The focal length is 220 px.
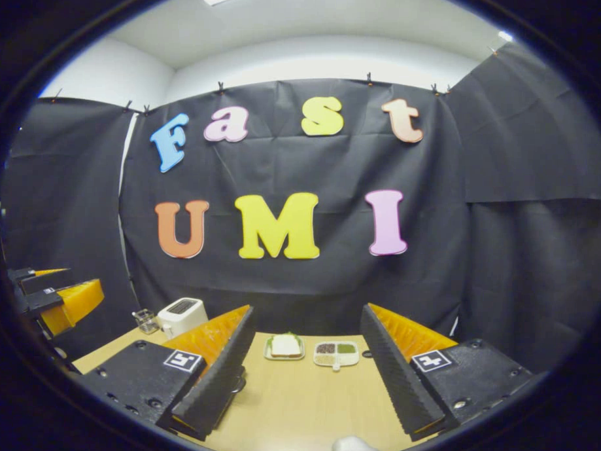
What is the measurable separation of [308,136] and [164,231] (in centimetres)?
79.9

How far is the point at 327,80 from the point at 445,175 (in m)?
0.80

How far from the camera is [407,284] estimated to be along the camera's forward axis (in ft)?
2.69

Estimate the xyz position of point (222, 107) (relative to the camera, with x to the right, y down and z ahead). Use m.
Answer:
(-0.402, -0.687, 0.865)

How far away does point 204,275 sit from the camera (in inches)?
32.84

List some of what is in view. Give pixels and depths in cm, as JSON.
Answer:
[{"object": "divided dish", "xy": [336, 353], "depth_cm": 59.9}, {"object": "sandwich plate", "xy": [285, 346], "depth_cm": 62.6}]

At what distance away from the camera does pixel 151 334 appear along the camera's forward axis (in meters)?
0.60

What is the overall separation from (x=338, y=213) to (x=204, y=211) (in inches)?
22.63

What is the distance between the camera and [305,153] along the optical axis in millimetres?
862

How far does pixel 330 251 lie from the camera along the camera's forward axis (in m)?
0.86

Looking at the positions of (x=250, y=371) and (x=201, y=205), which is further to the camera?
(x=201, y=205)

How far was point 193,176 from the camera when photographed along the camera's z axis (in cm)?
83.6

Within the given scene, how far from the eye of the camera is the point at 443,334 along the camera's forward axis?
2.622 feet

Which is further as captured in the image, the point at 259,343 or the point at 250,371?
the point at 259,343

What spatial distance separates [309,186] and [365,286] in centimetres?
54.4

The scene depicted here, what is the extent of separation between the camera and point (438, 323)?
0.80 meters

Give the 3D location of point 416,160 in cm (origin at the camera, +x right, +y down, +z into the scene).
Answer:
(51.3, -33.3, 79.4)

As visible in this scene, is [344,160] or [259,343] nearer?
[259,343]
